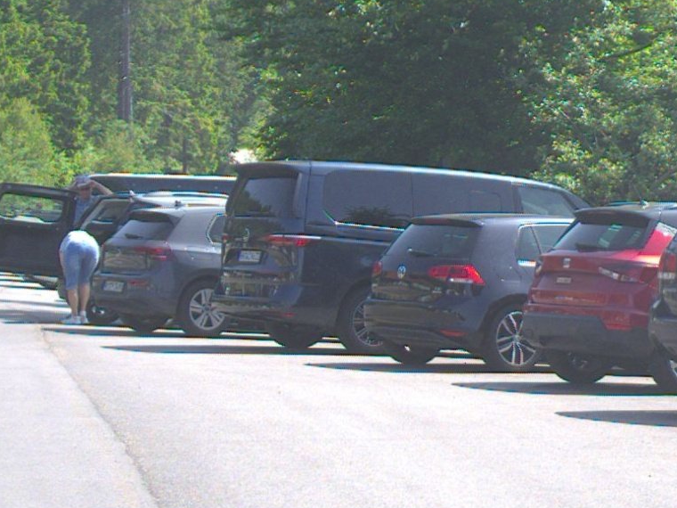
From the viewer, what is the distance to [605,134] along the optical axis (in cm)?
4533

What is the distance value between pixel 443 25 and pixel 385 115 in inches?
62.0

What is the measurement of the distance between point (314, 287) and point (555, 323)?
5113mm

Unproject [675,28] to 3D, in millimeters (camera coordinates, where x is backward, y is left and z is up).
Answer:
(-41391, -4584, 3049)

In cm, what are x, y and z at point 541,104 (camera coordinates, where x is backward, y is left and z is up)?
(-4056, -269, 197)

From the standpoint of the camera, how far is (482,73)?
4075 centimetres

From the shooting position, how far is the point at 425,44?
39.8 metres

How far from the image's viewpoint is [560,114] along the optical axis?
40.0m

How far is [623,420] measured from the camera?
67.0ft

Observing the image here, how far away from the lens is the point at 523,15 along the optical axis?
132 ft

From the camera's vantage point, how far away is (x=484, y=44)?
40795 mm

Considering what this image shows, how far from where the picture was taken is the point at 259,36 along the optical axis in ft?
166

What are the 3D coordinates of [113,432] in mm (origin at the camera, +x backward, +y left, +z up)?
(-17982, 1320, -1041)

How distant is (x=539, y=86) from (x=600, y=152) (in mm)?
2573

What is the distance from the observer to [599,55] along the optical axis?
39.4 metres
